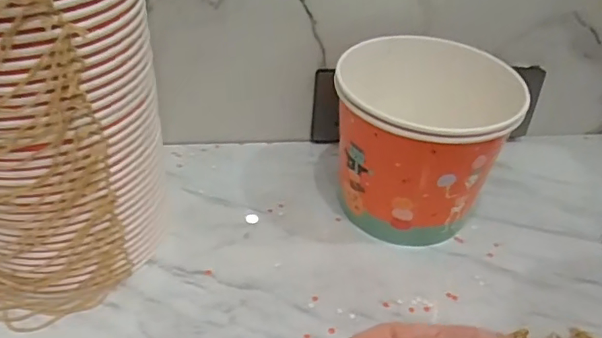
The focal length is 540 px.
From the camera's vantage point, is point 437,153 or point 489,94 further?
point 489,94

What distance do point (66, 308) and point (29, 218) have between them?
0.09 metres

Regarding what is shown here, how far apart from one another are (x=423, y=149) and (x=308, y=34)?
193 millimetres

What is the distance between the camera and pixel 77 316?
42.7 centimetres

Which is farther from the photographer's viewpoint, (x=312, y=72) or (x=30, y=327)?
(x=312, y=72)

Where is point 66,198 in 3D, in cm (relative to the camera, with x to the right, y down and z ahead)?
(-16.4, 2.0, 37.7)

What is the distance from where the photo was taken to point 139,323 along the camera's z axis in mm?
424

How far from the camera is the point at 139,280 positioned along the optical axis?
45.5 cm

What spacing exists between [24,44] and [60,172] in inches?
3.65

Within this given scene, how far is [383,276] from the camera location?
1.568 ft

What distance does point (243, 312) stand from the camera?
44.0cm

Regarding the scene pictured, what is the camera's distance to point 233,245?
492mm

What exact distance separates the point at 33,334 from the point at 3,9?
24.9 centimetres

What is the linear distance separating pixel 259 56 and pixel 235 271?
22.3 centimetres

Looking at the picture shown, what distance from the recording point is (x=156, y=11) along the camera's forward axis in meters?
0.52

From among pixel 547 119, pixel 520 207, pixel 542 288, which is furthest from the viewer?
pixel 547 119

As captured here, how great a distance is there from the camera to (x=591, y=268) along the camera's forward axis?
1.667ft

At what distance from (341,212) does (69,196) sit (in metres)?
0.26

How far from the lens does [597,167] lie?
625 millimetres

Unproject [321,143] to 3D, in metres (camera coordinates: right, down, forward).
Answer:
(0.024, -0.029, 0.629)

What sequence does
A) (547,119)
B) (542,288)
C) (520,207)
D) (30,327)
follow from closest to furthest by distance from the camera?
(30,327)
(542,288)
(520,207)
(547,119)

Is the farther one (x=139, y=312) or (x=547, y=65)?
(x=547, y=65)

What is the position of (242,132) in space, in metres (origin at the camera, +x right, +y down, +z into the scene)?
(-0.066, -0.041, 0.607)
